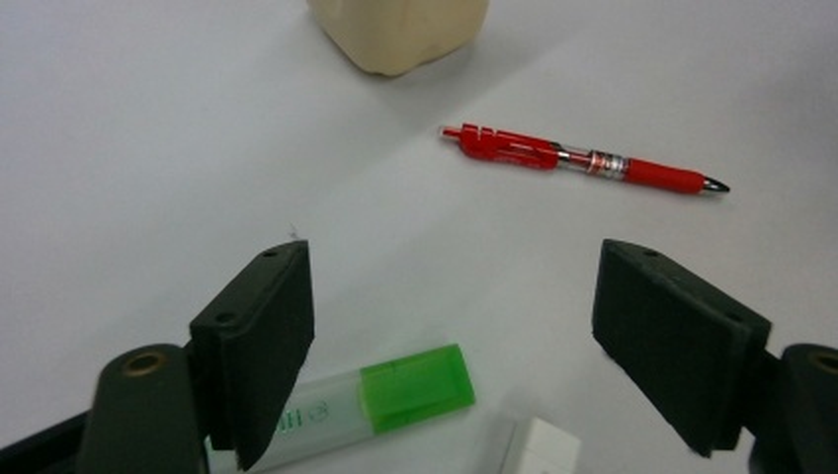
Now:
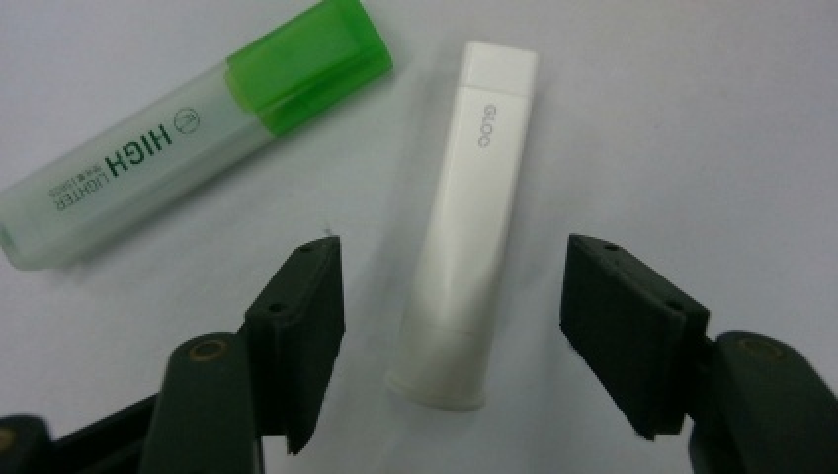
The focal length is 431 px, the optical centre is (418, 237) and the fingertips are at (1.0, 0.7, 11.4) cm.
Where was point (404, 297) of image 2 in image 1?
out of view
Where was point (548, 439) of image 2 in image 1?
out of view
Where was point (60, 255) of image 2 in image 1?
out of view
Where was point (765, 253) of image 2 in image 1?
out of view
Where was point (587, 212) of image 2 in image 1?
out of view
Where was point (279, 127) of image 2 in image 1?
[382, 431]
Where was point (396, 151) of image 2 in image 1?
[459, 469]
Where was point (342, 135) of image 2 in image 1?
[422, 444]
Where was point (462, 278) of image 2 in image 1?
out of view
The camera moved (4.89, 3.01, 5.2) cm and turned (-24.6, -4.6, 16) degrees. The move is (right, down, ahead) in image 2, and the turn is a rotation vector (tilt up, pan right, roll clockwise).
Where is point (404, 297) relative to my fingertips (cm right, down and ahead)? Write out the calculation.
Match in image 1: out of view, so can't triangulate
Estimated depth ~ 12.5 cm
Right of the camera = (x - centre x) * depth / focal length = (404 - 418) * 12.5 / 431 = -0.4 cm
Down from the camera = (y - centre y) * depth / focal length = (297 - 237) * 12.5 / 431 = 1.7 cm
From the fingertips = (right, down, depth) - fingertips = (-0.4, 1.7, 12.5) - (1.0, 0.7, 11.4) = (-1.4, 1.0, 1.1) cm
Would closing now pinch that exact spot? maybe
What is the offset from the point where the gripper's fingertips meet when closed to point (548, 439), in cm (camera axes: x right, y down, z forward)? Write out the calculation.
Match in image 1: out of view, so can't triangulate
Estimated depth ~ 12.3 cm
Right of the camera = (x - centre x) * depth / focal length = (548 - 418) * 12.3 / 431 = 3.7 cm
Down from the camera = (y - centre y) * depth / focal length = (439 - 237) * 12.3 / 431 = 5.8 cm
From the fingertips = (right, down, depth) - fingertips = (3.7, 5.8, 12.3) - (1.0, 0.7, 11.4) = (2.7, 5.1, 0.9) cm
Would closing now pinch that exact spot? no
